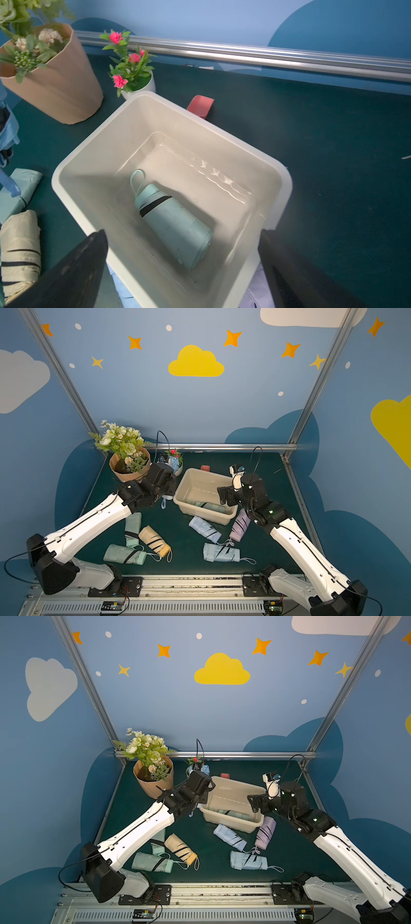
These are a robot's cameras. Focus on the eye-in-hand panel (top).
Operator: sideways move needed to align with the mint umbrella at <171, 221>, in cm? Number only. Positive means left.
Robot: +2.3
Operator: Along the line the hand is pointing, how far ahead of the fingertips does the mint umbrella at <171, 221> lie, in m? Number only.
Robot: 0.165
